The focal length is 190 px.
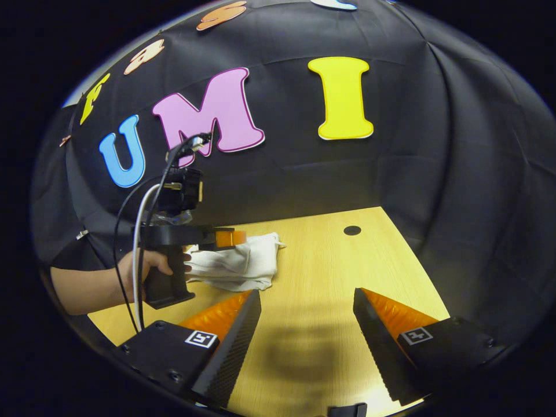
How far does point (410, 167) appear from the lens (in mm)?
497

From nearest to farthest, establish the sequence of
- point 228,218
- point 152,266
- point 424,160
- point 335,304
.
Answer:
point 152,266 < point 335,304 < point 424,160 < point 228,218

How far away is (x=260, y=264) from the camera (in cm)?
45.8

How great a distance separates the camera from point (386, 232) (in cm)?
47.6

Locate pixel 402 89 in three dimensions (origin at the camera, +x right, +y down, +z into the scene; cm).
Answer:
(35.6, -42.2, 35.4)

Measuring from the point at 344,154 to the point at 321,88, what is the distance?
240 mm

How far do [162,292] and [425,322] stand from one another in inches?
11.13

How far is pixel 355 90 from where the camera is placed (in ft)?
1.274

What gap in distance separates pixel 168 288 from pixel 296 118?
0.527m

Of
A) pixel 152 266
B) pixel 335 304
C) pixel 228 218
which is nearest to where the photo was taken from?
pixel 152 266

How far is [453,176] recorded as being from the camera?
0.400 m

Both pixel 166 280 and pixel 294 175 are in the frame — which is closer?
pixel 166 280

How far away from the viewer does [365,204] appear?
0.619 metres

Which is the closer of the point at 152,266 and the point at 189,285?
the point at 152,266

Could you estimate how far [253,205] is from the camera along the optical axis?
67.1cm

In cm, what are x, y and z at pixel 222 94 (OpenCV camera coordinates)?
(-17.9, -38.3, 43.8)

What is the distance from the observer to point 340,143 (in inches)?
19.49

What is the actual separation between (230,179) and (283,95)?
1.128ft

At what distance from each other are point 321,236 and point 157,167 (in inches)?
25.94

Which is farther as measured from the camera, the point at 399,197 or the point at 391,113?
the point at 399,197

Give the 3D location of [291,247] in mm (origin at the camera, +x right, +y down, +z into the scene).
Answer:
(39, 130, 542)

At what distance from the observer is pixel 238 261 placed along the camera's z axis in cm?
46.0
